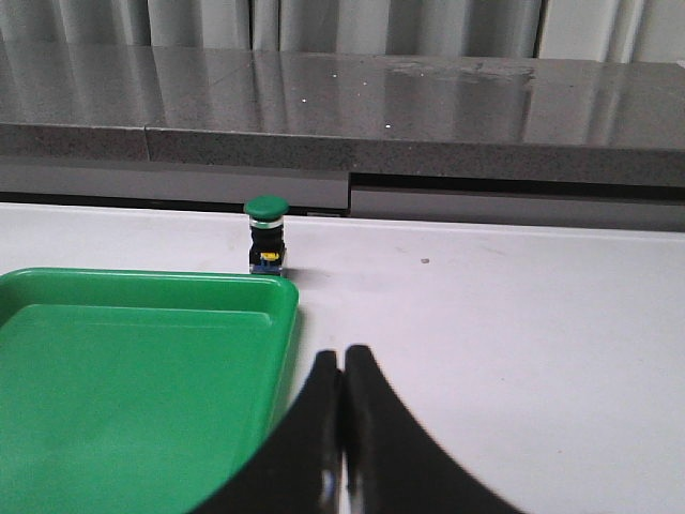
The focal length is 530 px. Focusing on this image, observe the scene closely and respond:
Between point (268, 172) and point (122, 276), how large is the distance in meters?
0.216

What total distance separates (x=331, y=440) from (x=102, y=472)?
11.04 inches

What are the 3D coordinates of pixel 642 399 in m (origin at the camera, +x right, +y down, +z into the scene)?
(0.208, 0.106, 0.364)

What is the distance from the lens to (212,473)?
11.96 inches

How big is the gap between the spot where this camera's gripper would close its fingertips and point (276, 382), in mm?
232

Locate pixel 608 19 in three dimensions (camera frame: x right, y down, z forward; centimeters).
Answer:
(52.4, -43.7, 103.4)

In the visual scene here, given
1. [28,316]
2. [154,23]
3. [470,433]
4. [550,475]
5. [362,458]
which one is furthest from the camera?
[154,23]

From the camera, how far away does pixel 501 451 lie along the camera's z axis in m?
0.323

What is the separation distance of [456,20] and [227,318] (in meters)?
0.899

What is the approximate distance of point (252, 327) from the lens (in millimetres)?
427

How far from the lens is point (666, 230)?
1.960 feet

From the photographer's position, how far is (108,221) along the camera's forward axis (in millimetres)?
593

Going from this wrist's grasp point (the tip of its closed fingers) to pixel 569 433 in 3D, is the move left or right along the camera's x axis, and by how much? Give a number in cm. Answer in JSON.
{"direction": "right", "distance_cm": 14.3}

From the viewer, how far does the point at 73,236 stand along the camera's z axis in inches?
22.00

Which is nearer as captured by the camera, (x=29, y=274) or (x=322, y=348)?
(x=322, y=348)

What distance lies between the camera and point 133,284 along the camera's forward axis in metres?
0.441

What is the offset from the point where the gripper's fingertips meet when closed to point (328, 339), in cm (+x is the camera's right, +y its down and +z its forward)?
(-1.1, 4.3, 29.6)

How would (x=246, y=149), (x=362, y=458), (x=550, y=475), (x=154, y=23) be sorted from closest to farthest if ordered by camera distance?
(x=362, y=458) < (x=550, y=475) < (x=246, y=149) < (x=154, y=23)

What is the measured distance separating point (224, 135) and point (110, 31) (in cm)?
81.0

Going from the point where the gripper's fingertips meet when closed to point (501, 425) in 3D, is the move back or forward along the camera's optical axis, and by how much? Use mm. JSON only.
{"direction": "forward", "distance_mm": 225}

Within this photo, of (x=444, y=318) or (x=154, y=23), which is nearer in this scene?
(x=444, y=318)

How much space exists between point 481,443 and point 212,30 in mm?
1056

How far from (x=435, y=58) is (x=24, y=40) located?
853 mm

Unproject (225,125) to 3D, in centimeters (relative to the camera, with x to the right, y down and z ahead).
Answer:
(-12.7, -13.3, 59.1)

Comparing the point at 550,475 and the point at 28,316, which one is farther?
the point at 28,316

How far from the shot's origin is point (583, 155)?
549 millimetres

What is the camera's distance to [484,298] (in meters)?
0.469
